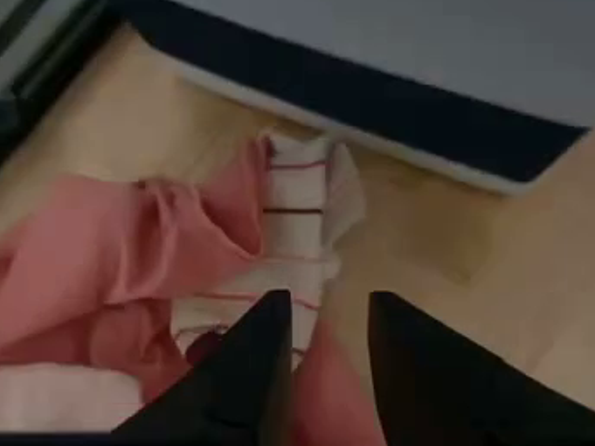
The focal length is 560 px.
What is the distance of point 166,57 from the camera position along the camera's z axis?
0.298m

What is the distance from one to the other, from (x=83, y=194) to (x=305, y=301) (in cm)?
11.7

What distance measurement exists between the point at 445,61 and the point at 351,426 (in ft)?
0.531

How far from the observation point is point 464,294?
0.269 meters

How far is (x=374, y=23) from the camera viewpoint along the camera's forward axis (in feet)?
0.573

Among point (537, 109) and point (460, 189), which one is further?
point (460, 189)

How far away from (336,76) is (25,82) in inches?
8.30

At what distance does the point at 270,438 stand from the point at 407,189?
0.751ft

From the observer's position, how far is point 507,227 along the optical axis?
0.906 feet

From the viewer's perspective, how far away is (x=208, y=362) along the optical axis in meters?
0.075

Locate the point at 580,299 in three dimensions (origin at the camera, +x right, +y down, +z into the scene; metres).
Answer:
(0.130, 0.035, 0.260)

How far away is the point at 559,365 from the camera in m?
0.253

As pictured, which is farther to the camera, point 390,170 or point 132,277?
point 390,170

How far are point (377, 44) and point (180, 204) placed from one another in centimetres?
11.7

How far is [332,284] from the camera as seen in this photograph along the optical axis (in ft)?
0.919

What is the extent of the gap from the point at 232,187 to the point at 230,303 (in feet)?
0.179

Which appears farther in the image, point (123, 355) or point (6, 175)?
point (6, 175)

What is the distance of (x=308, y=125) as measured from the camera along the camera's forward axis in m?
0.299

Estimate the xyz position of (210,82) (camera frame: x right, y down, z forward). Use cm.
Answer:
(-4.8, -7.7, 30.6)

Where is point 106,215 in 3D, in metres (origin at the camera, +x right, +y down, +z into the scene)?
(-0.089, -0.004, 0.256)

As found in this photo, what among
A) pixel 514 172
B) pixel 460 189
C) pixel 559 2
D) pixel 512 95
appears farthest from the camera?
pixel 460 189

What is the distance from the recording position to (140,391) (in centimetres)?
26.2

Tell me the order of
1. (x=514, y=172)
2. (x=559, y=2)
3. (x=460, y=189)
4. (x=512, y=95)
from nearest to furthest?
(x=559, y=2)
(x=512, y=95)
(x=514, y=172)
(x=460, y=189)
